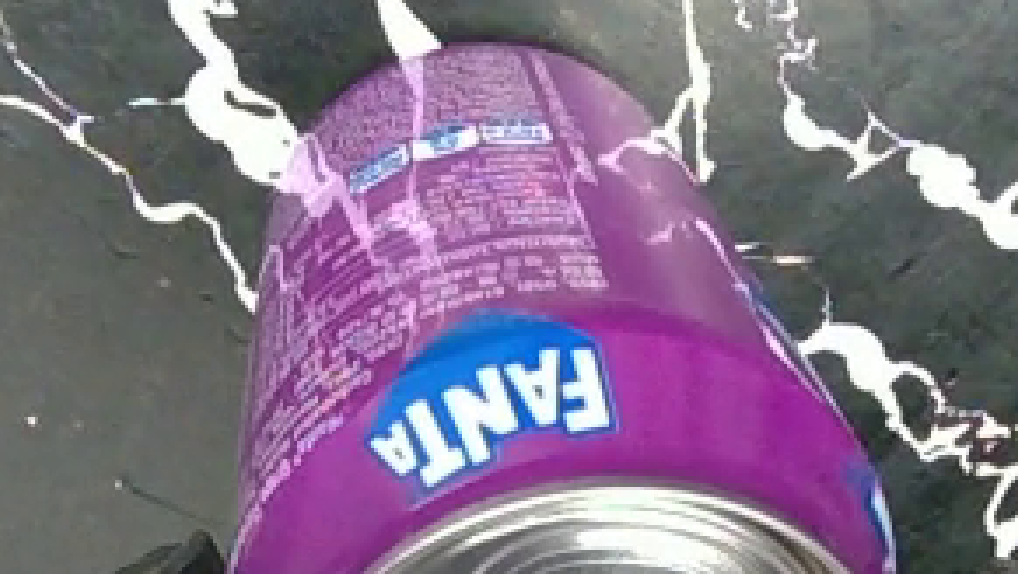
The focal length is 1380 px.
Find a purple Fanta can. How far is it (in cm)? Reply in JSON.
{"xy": [564, 554], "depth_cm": 10.9}
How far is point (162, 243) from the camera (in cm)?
20.9
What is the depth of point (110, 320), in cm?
21.3
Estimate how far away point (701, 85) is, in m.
0.211
